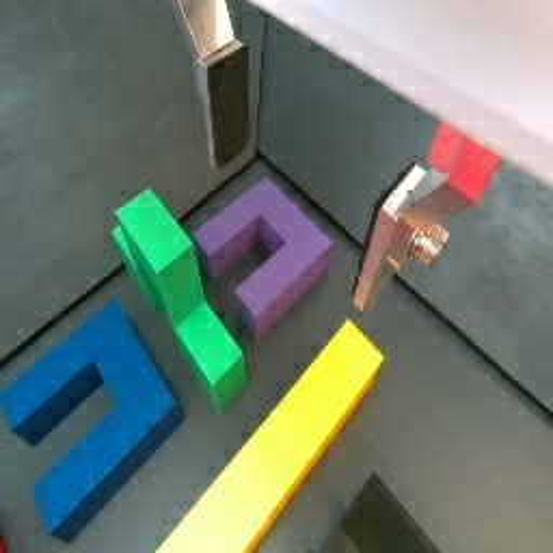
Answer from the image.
Give me the range from the camera to the blue block at pixel (137,392).
a: 376 millimeters b: 263 millimeters
=> b
What's the distance between the blue block at pixel (137,392) and the green block at pixel (182,286)?
a: 73 millimeters b: 103 millimeters
=> a
Tell me the distance from the camera to the yellow bar at pixel (284,450).
a: 237 millimeters b: 445 millimeters
=> a
Tell me the distance from the camera to the green block at pixel (182,286).
a: 400 millimeters b: 254 millimeters
=> b
How far from the camera would you say the point at (57,381) is?
a: 183 millimeters b: 125 millimeters c: 267 millimeters d: 86 millimeters
=> c
